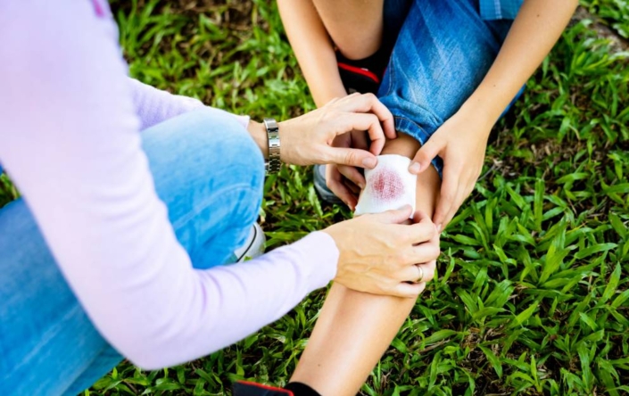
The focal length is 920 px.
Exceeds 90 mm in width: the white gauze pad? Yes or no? no
